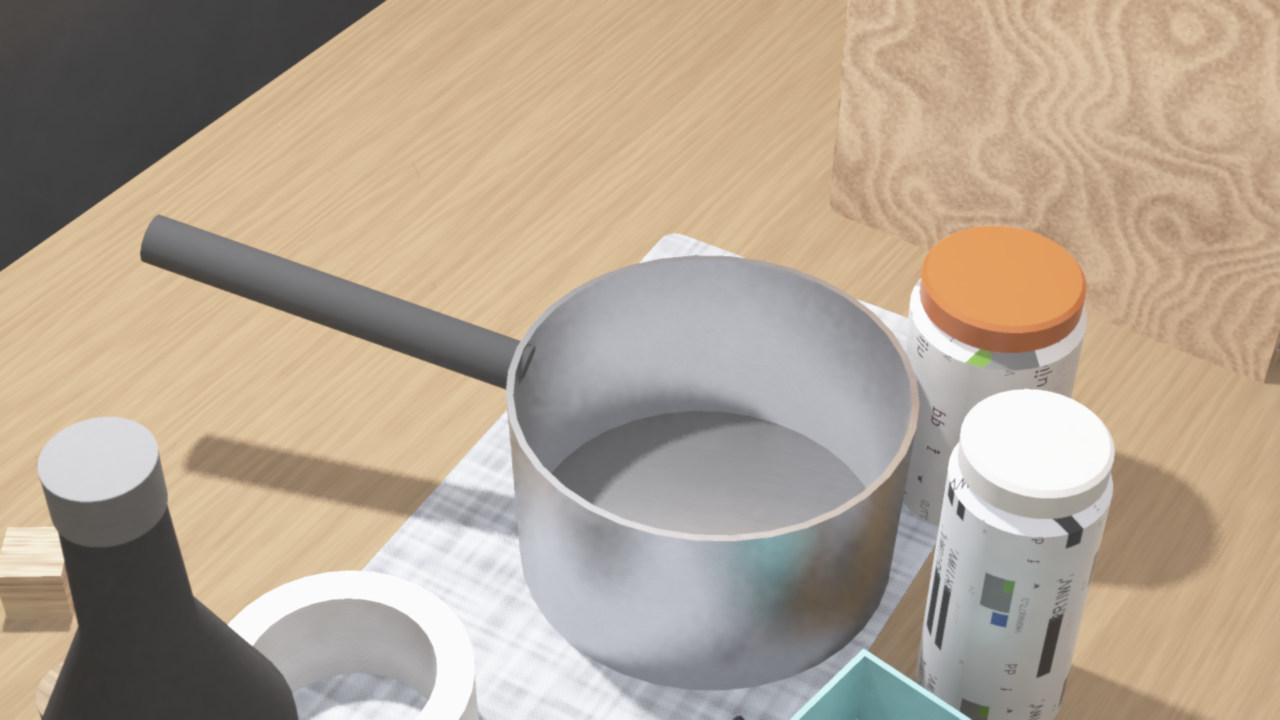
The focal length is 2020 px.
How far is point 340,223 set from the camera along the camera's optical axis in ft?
3.477

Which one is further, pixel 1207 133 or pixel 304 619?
pixel 1207 133

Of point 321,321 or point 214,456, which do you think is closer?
point 321,321

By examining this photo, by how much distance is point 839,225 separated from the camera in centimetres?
106.2

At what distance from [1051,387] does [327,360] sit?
1.160 feet

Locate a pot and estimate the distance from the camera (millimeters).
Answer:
[664,445], 935 millimeters

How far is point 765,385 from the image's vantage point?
0.934 meters

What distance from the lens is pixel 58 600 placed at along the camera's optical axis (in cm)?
85.4

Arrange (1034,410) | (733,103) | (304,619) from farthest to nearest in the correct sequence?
(733,103)
(304,619)
(1034,410)

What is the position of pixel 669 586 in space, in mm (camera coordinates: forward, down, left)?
(792, 89, -12)

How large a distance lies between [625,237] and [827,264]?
0.106m

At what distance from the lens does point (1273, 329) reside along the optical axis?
95.4 cm

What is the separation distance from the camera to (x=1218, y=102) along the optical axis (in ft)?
2.949

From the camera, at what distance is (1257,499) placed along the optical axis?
36.19 inches

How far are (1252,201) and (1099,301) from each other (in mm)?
107

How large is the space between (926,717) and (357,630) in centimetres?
23.1

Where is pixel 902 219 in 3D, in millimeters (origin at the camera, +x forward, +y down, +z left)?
(1045, -73, -136)

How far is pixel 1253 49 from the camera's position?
874 millimetres
